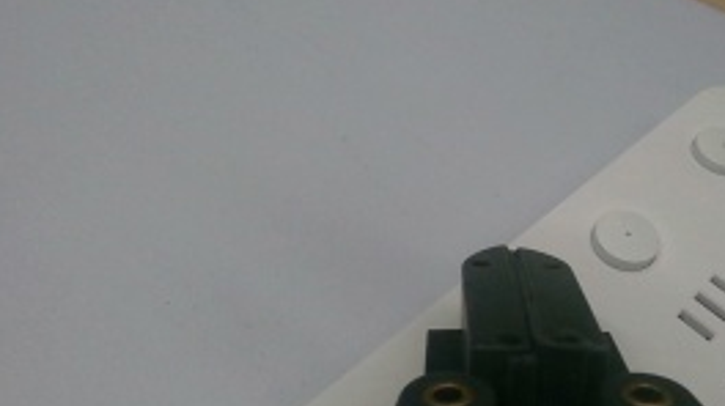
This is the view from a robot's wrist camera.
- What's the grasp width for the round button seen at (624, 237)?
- Something like 1.5 centimetres.
